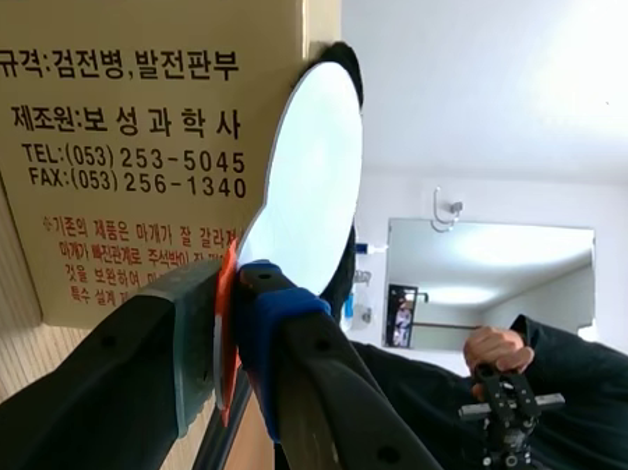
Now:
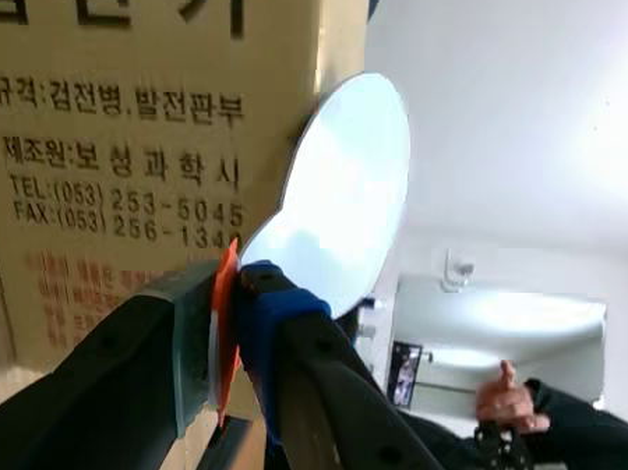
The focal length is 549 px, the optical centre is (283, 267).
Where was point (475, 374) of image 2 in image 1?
[469, 310]
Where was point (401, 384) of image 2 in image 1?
[399, 326]
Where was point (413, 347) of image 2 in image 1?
[409, 289]
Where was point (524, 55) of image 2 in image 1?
out of view
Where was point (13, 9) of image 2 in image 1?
out of view
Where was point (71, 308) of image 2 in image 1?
[91, 264]
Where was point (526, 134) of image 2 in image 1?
[507, 66]
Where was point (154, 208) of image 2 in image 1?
[161, 162]
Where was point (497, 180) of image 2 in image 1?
[480, 115]
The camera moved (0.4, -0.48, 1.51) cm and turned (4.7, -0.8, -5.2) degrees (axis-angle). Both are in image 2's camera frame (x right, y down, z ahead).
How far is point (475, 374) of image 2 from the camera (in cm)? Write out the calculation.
Match in image 1: (469, 310)
Lens distortion: small
With the camera's turn undone = (469, 310) rotated by (-4.7, 0.8, 5.2) degrees = (473, 373)
Shift in x = 473 - 475 = -2 px, too small to triangulate
Estimated depth: about 257.2 cm
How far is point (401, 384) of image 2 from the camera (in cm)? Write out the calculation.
Match in image 1: (399, 326)
Lens distortion: small
With the camera's turn undone = (399, 326) rotated by (-4.7, 0.8, 5.2) degrees = (401, 383)
Shift in y = 383 - 384 = -1 px, too small to triangulate
Estimated depth: about 255.7 cm
